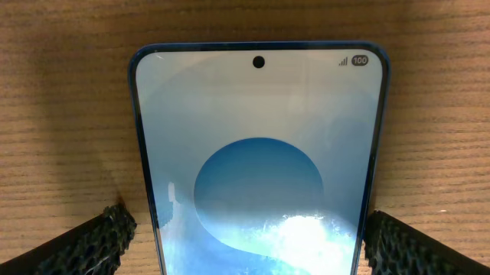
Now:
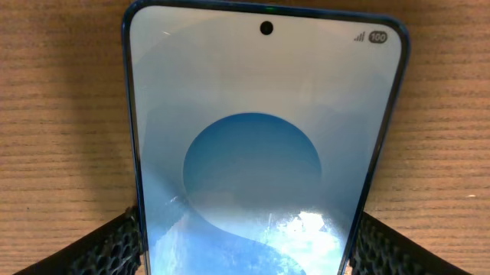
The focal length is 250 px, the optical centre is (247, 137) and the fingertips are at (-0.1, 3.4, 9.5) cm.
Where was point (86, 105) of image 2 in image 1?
[68, 128]
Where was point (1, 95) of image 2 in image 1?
out of view
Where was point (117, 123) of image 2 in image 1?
[102, 141]
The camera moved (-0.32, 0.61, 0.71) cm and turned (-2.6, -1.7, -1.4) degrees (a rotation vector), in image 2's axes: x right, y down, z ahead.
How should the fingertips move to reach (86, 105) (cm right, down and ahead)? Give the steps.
In image 1: (68, 128)
Lens distortion: small
Corrected for the turn = (68, 128) rotated by (2.6, 1.7, 1.4) degrees = (79, 113)
Parallax in y = 113 - 105 = 8 px, too small to triangulate
Depth ~ 8.0 cm
Right of the camera = (x - centre x) * depth / focal length = (86 - 247) * 8.0 / 250 = -5.2 cm
Down from the camera = (y - centre y) * depth / focal length = (105 - 137) * 8.0 / 250 = -1.0 cm
From the fingertips = (right, down, depth) - fingertips = (-5.2, -1.0, 8.0) - (-0.1, 3.4, 9.5) = (-5.1, -4.4, -1.5) cm
Between the fingers? no
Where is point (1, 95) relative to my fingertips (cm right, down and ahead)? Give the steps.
In image 1: out of view, so can't triangulate
Depth ~ 7.9 cm
Right of the camera ~ -7.9 cm
Down from the camera ~ -1.4 cm
From the fingertips = (right, down, depth) - fingertips = (-7.9, -1.4, 7.9) - (-0.1, 3.4, 9.5) = (-7.8, -4.8, -1.6) cm
Between the fingers? no
